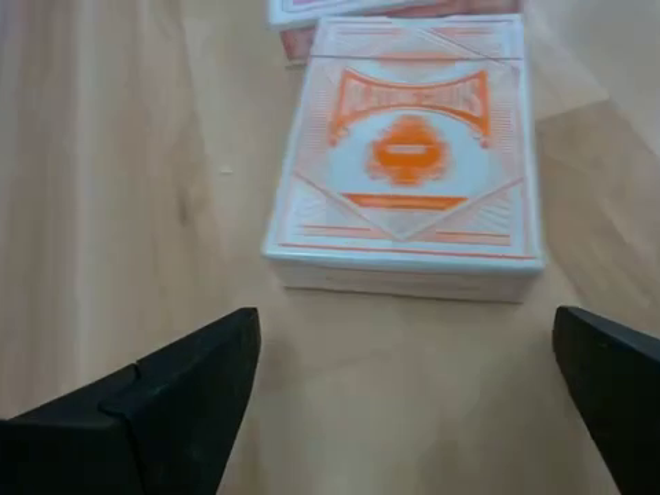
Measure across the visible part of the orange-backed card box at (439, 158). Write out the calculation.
Real size ≈ 6.6 cm
Edge pixels: (285, 158), (534, 158)
Apparent size = 534 − 285 = 249 px
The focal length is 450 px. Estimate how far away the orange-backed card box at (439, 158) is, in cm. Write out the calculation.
Distance = focal length × real size ÷ apparent size = 450 × 6.6 ÷ 249 = 11.9 cm
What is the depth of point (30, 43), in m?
0.187
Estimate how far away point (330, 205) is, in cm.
11.3
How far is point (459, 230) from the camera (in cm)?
10.7
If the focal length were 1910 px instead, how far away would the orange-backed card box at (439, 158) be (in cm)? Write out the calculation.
Distance = focal length × real size ÷ apparent size = 1910 × 6.6 ÷ 249 = 50.6 cm
